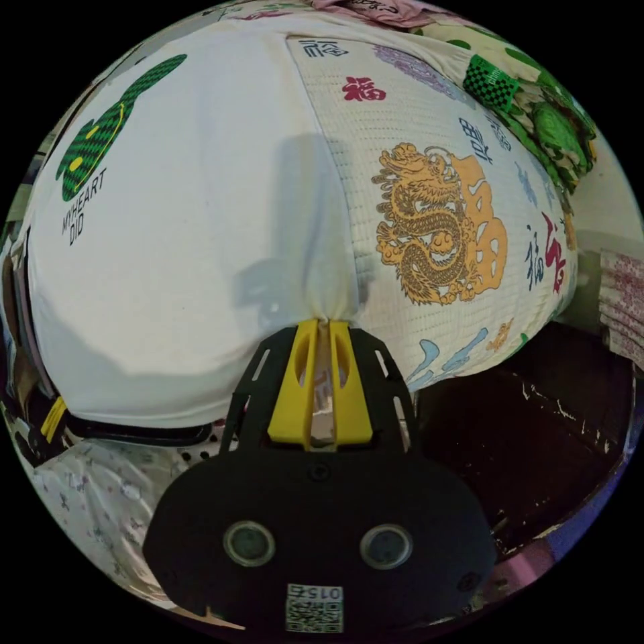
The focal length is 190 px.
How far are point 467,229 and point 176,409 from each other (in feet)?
1.532

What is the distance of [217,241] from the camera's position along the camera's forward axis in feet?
0.533

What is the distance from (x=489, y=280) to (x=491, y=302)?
3.9 cm

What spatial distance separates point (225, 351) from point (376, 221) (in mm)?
224

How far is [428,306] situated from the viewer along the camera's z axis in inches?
9.30

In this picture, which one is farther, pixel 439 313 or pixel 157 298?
pixel 439 313

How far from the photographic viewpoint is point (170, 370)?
0.585ft

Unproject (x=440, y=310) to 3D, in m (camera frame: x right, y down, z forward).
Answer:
(0.166, -0.027, 0.239)

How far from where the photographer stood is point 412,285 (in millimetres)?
225

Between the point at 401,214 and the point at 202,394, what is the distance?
322mm

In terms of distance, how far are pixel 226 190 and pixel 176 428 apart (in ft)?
1.042

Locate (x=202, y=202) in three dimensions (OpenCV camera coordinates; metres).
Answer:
(-0.121, -0.129, 0.144)

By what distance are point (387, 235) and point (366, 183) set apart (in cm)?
6.7

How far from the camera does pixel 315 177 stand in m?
0.166

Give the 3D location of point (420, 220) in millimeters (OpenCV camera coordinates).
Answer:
(120, -136, 195)

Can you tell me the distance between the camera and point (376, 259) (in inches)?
8.29

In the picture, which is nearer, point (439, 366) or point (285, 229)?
point (285, 229)

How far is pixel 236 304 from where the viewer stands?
184 millimetres

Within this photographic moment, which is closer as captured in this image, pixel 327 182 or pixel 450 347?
pixel 327 182

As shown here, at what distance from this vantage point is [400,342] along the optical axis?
249 mm

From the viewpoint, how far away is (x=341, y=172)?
0.570ft
